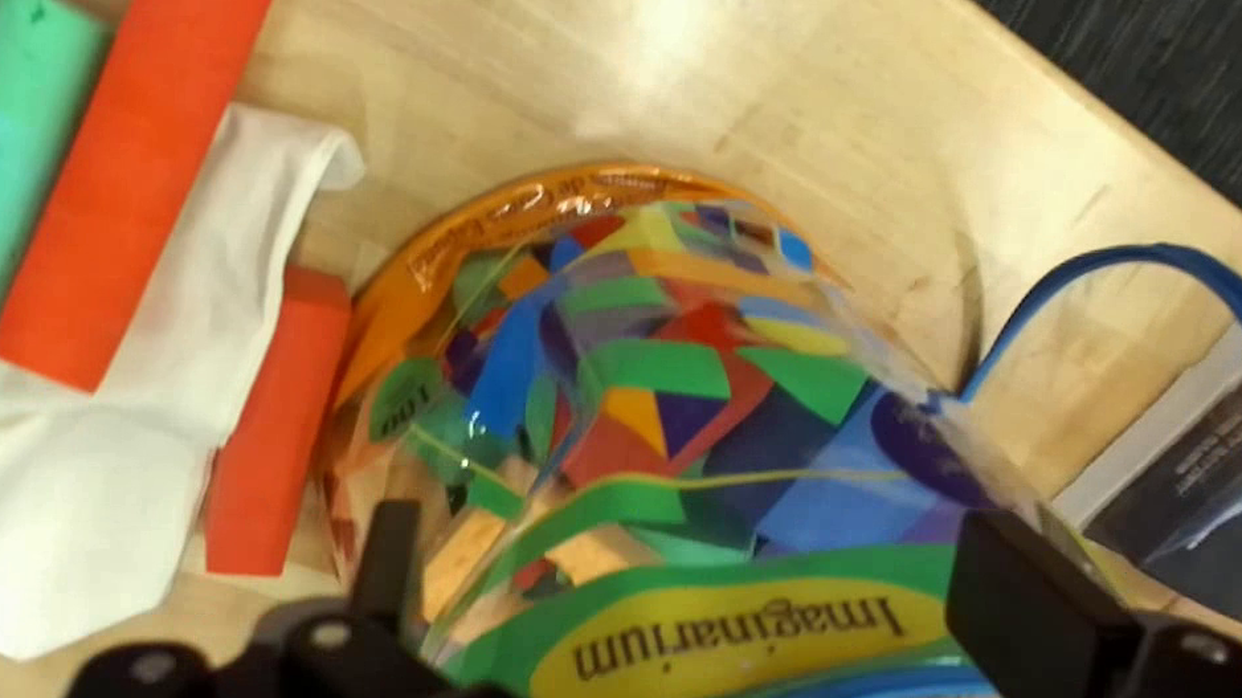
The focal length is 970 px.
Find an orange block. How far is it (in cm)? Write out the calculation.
Position in the image: (256, 485)
Opposite edges: (241, 415), (316, 436)
Size in the image = √((316 - 241)² + (436 - 415)²) = 78 px
Real size ≈ 3.3 cm
Distance = focal length · real size / size in the image = 970 · 3.3 / 78 = 41.0 cm
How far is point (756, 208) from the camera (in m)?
0.41
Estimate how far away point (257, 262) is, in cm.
37.1
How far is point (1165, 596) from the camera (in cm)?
62.5
